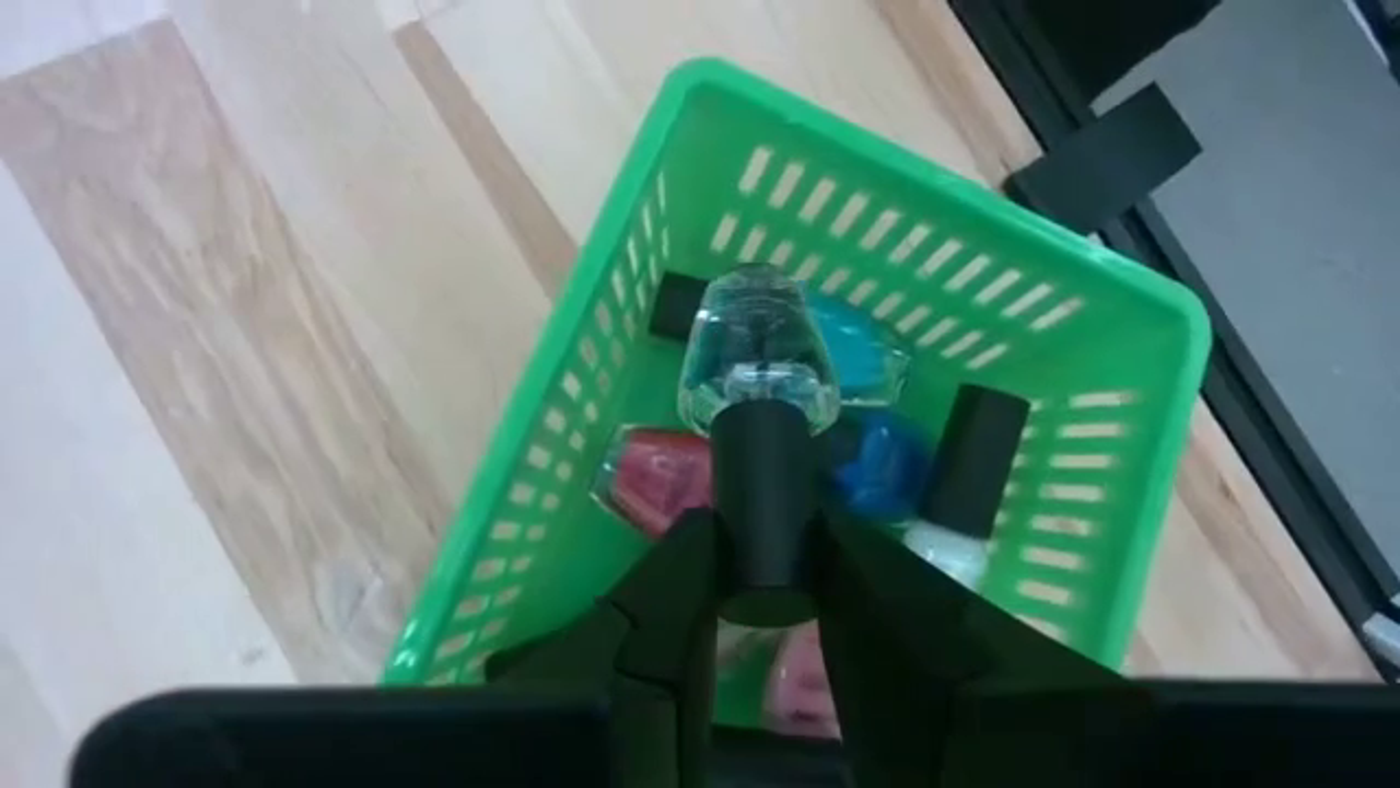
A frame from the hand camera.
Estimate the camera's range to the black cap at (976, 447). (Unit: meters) Somewhere near 0.150 meters.
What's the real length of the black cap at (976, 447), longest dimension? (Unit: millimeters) 31 millimeters end to end.
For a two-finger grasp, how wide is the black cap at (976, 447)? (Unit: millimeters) I'd estimate 16 millimeters.
